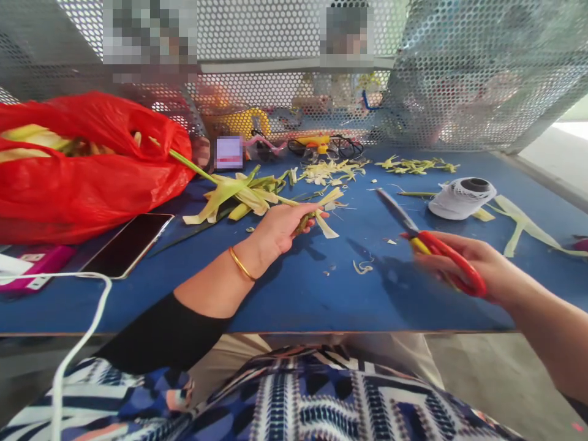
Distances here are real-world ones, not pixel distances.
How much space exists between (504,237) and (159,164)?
2.133 ft

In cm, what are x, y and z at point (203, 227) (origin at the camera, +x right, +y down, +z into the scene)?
(-17.5, 1.7, 38.4)

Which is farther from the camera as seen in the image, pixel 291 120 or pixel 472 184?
pixel 291 120

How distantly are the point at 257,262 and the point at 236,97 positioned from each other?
44.92 inches

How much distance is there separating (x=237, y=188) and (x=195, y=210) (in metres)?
0.123

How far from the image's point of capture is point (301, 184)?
1.543ft

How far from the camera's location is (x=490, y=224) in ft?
1.145

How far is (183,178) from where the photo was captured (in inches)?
15.09

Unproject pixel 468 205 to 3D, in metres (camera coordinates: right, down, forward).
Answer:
(0.300, -0.035, 0.319)

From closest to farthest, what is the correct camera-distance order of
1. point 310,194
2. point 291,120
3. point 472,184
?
1. point 472,184
2. point 310,194
3. point 291,120

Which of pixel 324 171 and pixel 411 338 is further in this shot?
pixel 324 171

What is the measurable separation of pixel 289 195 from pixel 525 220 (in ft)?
1.517

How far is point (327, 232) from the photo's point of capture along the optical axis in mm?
294

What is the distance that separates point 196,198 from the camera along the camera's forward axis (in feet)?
1.530

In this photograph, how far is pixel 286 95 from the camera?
94.3 centimetres

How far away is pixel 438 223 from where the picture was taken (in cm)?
36.5

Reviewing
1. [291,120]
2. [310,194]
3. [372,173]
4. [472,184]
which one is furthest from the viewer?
[291,120]

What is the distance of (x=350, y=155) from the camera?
1.852 ft

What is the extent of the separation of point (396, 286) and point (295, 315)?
154 millimetres

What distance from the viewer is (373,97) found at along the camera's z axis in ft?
2.246

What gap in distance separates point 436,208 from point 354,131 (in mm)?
403

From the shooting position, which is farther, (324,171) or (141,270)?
(324,171)

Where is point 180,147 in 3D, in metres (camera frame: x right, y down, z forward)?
(-0.230, -0.197, 0.406)
